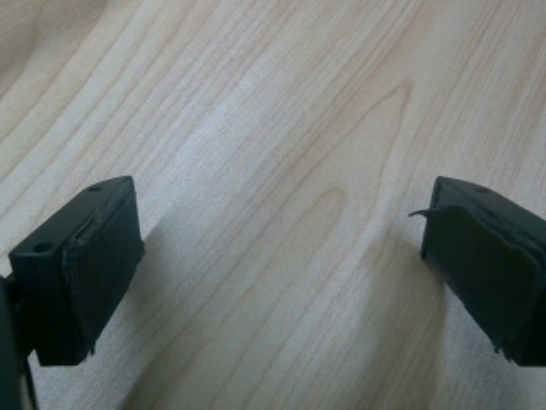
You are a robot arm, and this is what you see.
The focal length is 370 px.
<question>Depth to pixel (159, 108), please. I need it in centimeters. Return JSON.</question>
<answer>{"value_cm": 12.0}</answer>
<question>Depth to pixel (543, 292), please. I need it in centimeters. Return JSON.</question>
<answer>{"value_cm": 6.5}</answer>
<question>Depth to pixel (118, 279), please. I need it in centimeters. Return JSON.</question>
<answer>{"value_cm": 7.9}</answer>
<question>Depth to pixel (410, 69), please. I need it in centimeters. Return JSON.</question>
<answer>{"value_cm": 13.2}</answer>
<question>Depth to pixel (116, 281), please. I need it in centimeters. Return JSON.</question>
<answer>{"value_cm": 7.8}</answer>
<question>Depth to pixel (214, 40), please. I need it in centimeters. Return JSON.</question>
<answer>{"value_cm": 13.5}</answer>
